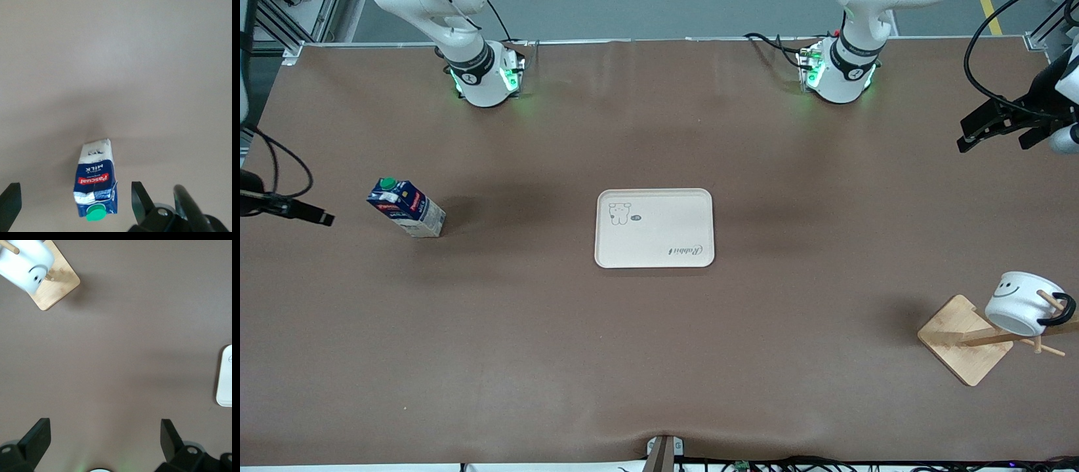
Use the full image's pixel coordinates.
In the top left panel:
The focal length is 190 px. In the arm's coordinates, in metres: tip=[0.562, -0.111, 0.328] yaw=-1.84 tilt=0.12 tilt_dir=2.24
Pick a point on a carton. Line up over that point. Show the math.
Carton: pixel (96, 186)
Where the gripper would land: (92, 112)
Gap right in the picture ≈ 0.015 m
Gap up in the picture ≈ -0.066 m
Picture right, in the arm's axes = (cos(yaw), sin(yaw)) = (cos(-1.84), sin(-1.84)) = (-0.266, -0.964)
Picture up, in the arm's axes = (-sin(yaw), cos(yaw)) = (0.964, -0.266)
Move = gap right × picture right + gap up × picture up = 0.015 × (-0.266, -0.964) + (-0.066) × (0.964, -0.266) = (-0.068, 0.003) m
Goal = tip + move = (0.562, -0.111) + (-0.068, 0.003) = (0.494, -0.108) m
Distance to move = √((-0.068)² + 0.003²) = 0.068 m
Already lined up (within 0.02 m)? 0.068 ≥ 0.02, so no
